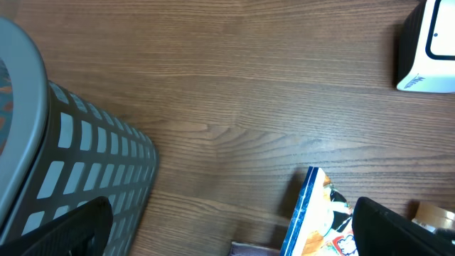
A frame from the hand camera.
Lateral offset, tool tip to the grey plastic basket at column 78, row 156? Reply in plain English.
The left/right displacement of the grey plastic basket relative to the tool tip is 120 millimetres left.
